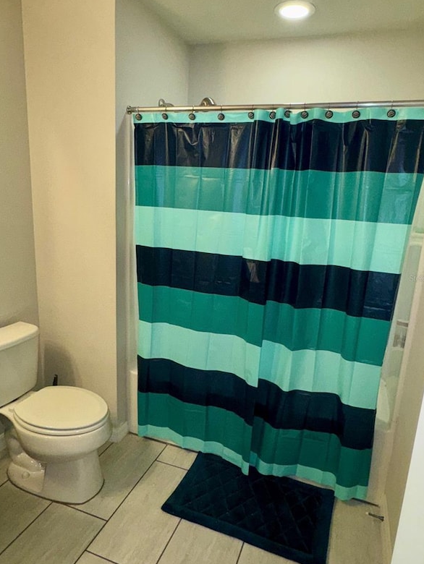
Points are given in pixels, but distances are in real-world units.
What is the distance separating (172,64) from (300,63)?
755 mm

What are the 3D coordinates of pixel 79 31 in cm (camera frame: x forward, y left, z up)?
(175, 61, 117)

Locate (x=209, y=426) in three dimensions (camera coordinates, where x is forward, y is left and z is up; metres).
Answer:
(2.03, 0.01, -0.78)

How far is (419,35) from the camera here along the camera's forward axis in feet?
6.50

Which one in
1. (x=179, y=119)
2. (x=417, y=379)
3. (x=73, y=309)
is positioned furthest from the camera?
(x=73, y=309)

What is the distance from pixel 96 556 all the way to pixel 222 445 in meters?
0.75

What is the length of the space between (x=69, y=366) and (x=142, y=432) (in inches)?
22.4

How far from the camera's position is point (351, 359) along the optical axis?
1.64m

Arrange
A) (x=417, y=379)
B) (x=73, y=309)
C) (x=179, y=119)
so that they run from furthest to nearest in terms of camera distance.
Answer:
1. (x=73, y=309)
2. (x=179, y=119)
3. (x=417, y=379)

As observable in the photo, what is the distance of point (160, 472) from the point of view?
1.95 meters

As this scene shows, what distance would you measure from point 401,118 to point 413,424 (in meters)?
1.15

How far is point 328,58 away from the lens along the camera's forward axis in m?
2.16

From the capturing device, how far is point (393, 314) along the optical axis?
1.59 meters

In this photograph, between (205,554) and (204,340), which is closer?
(205,554)

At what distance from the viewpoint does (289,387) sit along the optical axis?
1.77 metres

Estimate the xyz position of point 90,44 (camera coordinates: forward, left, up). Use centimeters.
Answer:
(174, 57, 110)

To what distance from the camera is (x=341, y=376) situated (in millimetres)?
1690

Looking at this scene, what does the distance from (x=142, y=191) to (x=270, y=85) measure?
113 centimetres

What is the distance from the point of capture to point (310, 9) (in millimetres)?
1798

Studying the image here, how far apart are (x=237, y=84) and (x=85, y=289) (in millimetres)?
1573

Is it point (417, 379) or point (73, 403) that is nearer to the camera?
point (417, 379)

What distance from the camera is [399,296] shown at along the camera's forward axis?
1.58 meters

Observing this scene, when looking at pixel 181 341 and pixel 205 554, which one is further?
pixel 181 341
